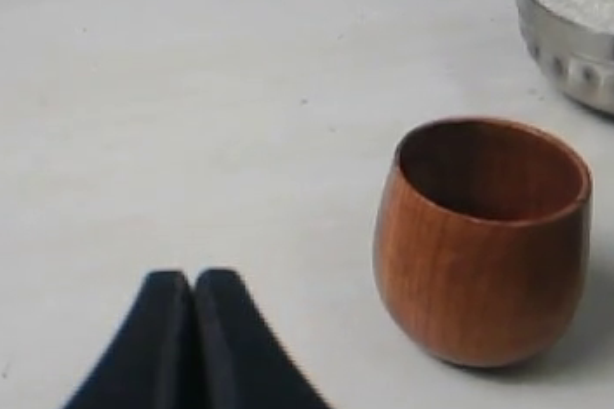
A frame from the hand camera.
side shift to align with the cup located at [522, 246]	11.0 centimetres right
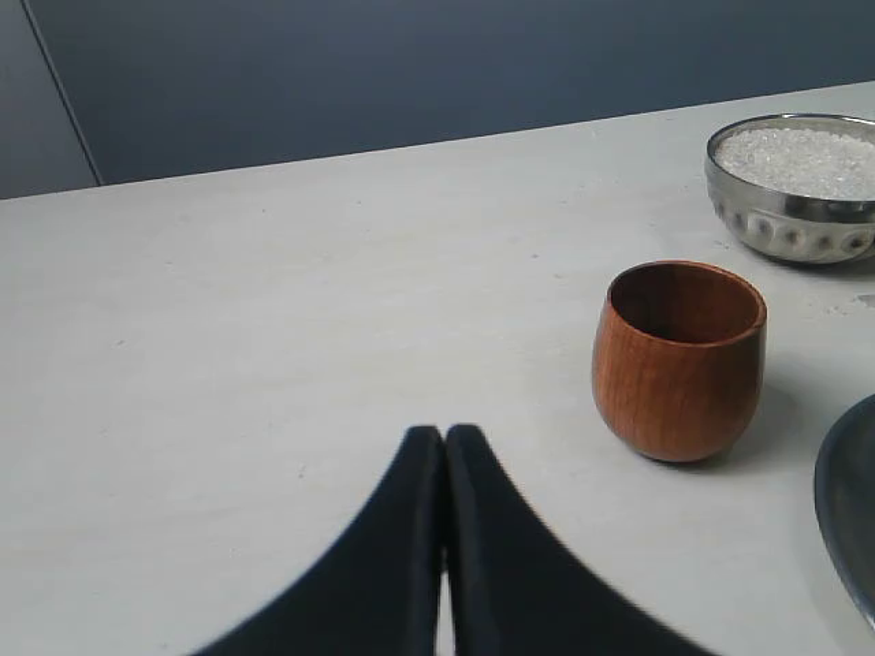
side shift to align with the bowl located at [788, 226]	21.0 centimetres right
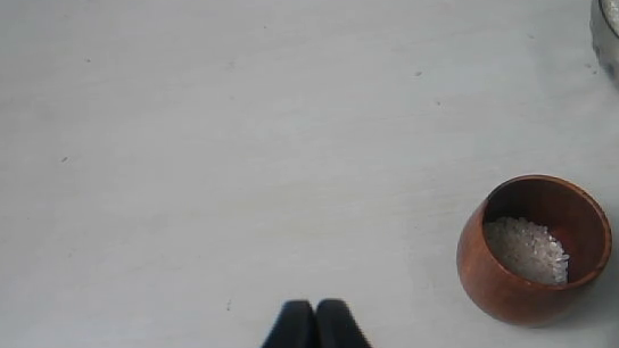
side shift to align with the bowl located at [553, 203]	14.1 centimetres right
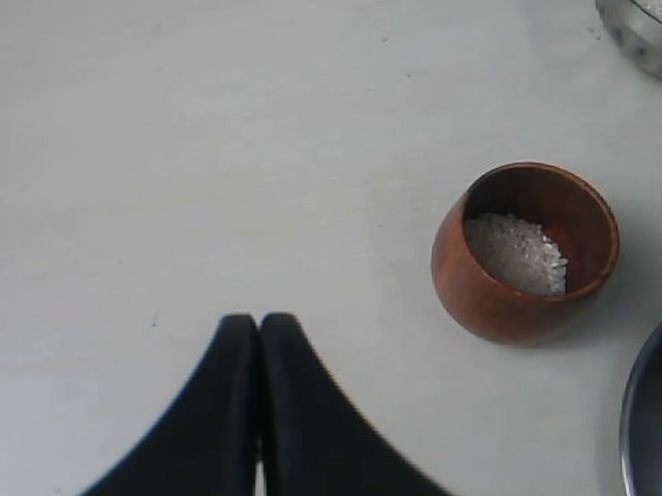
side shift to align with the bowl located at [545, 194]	14.0 centimetres right
